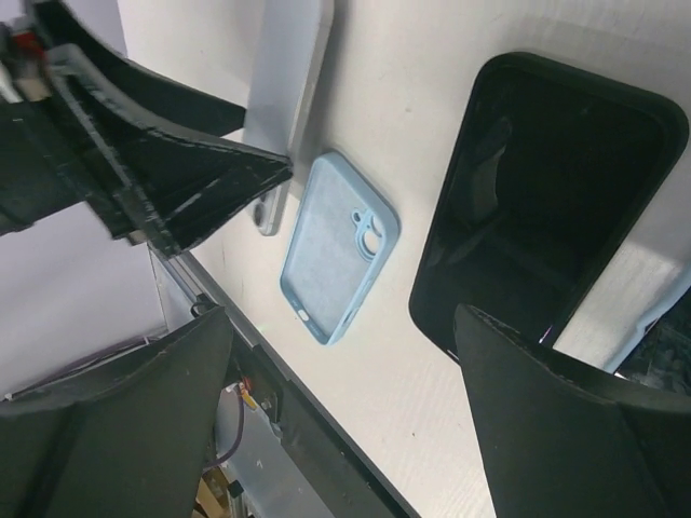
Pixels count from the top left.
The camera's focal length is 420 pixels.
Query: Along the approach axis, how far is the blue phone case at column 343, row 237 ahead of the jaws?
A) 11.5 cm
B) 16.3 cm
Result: A
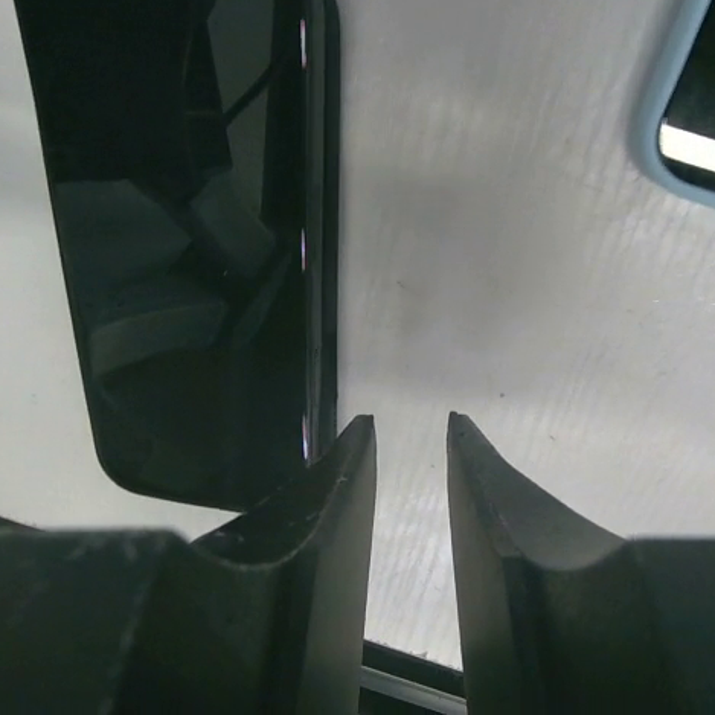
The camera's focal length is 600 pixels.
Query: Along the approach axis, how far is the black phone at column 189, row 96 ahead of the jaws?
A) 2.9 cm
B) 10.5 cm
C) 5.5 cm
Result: C
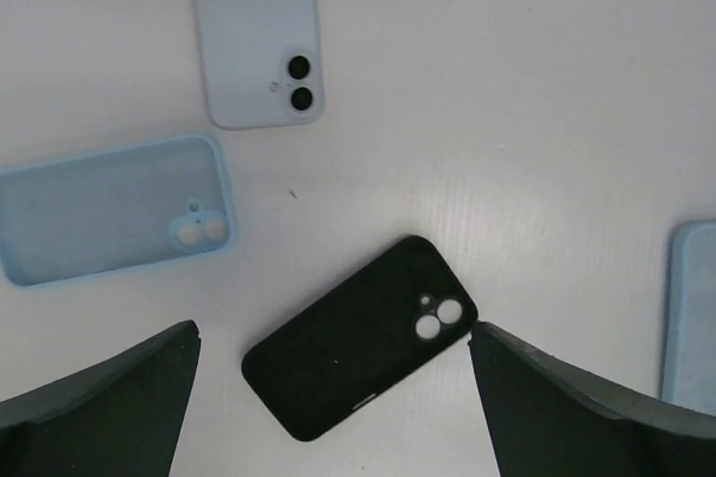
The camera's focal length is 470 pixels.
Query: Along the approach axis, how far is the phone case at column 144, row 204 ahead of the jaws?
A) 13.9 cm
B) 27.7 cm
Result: A
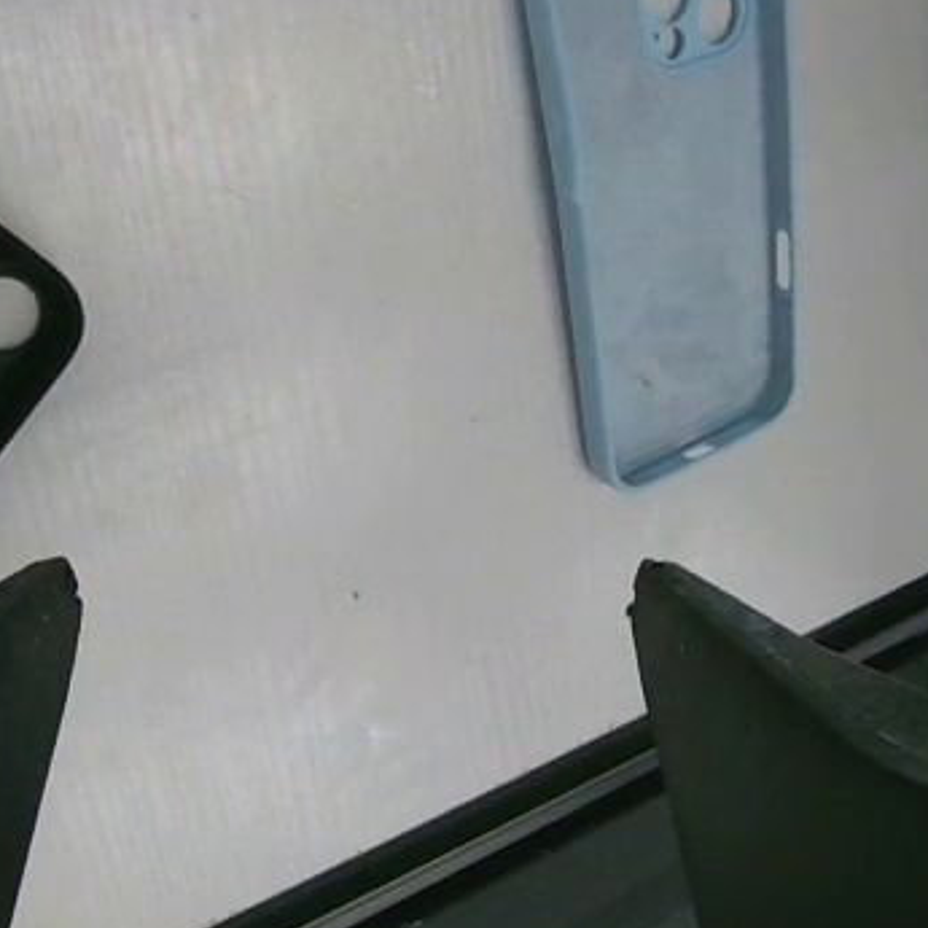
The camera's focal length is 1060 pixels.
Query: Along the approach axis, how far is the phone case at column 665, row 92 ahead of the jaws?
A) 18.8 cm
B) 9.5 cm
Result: A
